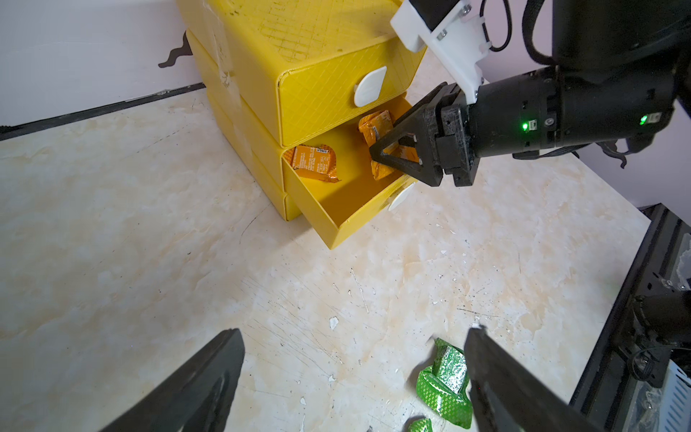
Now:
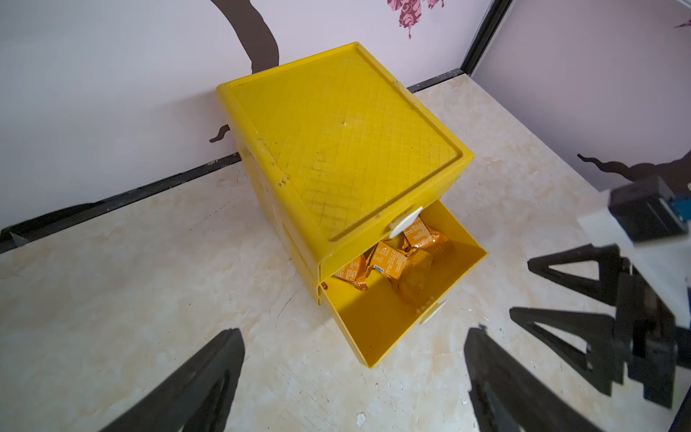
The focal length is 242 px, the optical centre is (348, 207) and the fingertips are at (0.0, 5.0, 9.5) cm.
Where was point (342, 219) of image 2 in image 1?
[302, 52]
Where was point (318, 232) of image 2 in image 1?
[276, 55]
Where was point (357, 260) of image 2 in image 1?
[327, 155]
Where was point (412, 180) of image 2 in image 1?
[376, 34]
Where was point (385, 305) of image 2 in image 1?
[359, 188]
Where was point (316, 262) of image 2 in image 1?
[273, 82]
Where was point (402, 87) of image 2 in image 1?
out of view
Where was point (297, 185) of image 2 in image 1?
[253, 22]
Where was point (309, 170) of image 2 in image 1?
[266, 13]
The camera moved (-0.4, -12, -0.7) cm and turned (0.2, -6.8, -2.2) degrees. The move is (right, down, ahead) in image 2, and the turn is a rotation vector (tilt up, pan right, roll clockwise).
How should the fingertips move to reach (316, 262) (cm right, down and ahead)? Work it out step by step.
In image 1: (273, 82)
Lens distortion: small
With the camera's turn undone = (273, 82) rotated by (-0.2, 6.8, 2.2) degrees = (308, 84)
Disparity in y = 84 - 262 = -178 px
Pixels from centre = 84 - 207 = -123 px
Depth = (focal length × move down - pixels from centre × move ahead) / disparity = (242 × (-12) - (-123) × (-0.7)) / (-178) = (-2904 - 86.1) / (-178) = -2990.1 / (-178) = 16.8 cm
Right of the camera ≈ -2.2 cm
Down from the camera ≈ 3.6 cm
From the fingertips = (right, down, depth) - fingertips = (-2.2, 3.6, 16.8) - (0.0, 5.0, 9.5) = (-2.2, -1.4, 7.3) cm
If I closed now, would that point be between the fingertips? no
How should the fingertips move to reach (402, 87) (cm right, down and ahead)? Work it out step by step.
In image 1: out of view, so can't triangulate
Depth ≈ 27.3 cm
Right of the camera ≈ 6.1 cm
Down from the camera ≈ -12.6 cm
From the fingertips = (right, down, depth) - fingertips = (6.1, -12.6, 27.3) - (0.0, 5.0, 9.5) = (6.1, -17.6, 17.8) cm
If I closed now, would that point be between the fingertips? no
